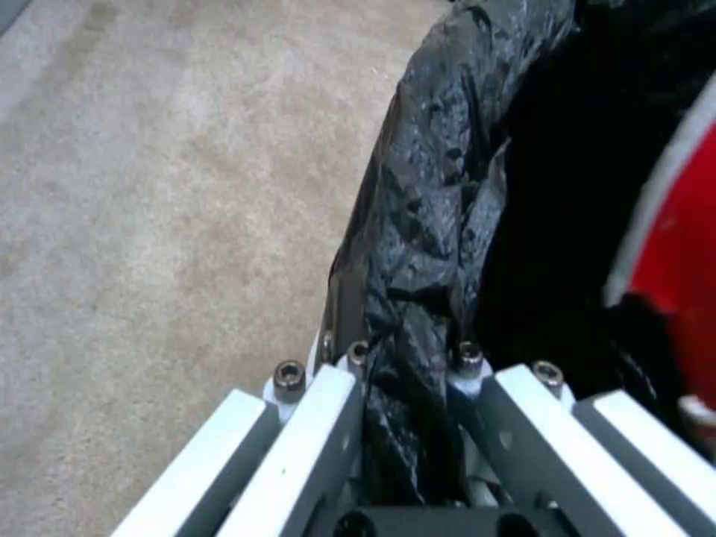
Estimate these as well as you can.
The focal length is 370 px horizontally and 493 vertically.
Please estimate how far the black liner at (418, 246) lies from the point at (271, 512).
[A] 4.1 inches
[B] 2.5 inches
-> B
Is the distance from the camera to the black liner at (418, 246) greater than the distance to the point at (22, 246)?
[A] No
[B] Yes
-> A
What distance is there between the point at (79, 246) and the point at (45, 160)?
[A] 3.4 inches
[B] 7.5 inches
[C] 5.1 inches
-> C
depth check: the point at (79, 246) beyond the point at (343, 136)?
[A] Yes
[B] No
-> B
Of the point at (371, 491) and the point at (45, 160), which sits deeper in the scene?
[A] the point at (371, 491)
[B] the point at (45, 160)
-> B
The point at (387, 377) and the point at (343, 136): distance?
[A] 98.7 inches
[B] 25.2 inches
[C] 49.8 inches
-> B
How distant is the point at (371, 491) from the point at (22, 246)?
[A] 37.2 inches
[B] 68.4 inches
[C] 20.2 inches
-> C
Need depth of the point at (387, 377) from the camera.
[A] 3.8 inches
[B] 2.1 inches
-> A
